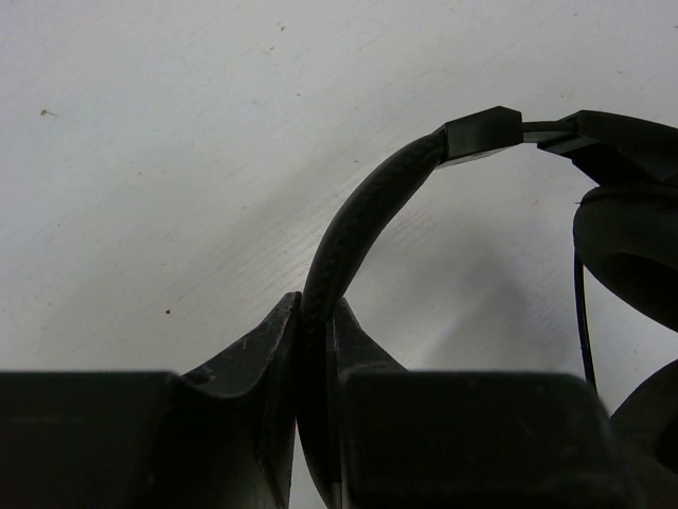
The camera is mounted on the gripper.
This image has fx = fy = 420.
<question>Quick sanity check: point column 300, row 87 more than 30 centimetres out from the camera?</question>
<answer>No.</answer>
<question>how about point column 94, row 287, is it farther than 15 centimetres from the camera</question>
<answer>Yes.</answer>
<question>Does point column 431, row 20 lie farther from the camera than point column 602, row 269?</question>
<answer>Yes.</answer>
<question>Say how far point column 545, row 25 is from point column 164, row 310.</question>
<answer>30.0 centimetres.</answer>
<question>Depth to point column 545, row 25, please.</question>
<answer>27.0 centimetres.</answer>
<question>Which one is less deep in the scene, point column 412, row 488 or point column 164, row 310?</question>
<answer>Point column 412, row 488.</answer>
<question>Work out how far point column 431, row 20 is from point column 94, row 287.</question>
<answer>26.4 centimetres.</answer>
